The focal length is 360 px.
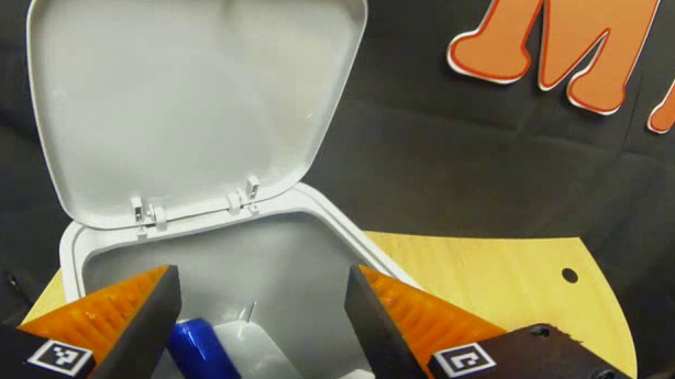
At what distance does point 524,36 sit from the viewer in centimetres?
34.9

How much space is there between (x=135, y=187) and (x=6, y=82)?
0.360 m

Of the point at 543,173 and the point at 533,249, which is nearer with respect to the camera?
the point at 543,173

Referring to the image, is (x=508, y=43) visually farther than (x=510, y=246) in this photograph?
No

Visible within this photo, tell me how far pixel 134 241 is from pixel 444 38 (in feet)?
1.249

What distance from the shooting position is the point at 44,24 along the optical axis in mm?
103

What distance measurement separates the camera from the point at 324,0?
0.635ft

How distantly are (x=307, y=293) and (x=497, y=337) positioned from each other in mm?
277

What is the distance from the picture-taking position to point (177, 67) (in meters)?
0.172

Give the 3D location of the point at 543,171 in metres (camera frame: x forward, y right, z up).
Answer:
(0.550, 0.368, 0.015)

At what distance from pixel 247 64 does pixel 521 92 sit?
0.382 m

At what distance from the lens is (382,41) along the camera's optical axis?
355 mm

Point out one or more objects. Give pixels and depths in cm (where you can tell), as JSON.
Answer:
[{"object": "lid", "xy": [189, 85], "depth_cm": 18.6}, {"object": "blue pop can", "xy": [202, 355]}]

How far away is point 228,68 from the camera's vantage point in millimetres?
193

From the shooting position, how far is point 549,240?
0.765 m

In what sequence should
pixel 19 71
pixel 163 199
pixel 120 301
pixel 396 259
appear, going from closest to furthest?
pixel 120 301, pixel 163 199, pixel 19 71, pixel 396 259

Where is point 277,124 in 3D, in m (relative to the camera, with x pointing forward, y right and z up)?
(0.253, -0.044, 0.054)

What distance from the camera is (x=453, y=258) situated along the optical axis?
65.5 cm
